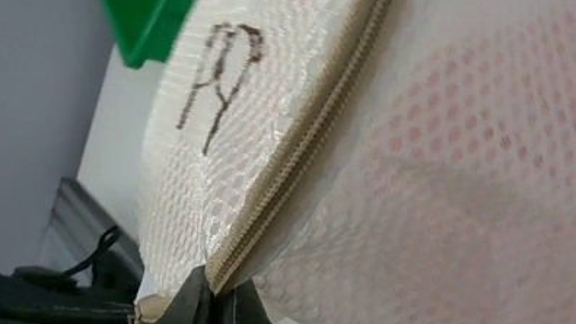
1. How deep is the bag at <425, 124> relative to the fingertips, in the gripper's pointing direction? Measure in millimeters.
17 millimeters
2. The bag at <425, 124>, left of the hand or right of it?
Right
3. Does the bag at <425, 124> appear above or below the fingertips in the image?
Above
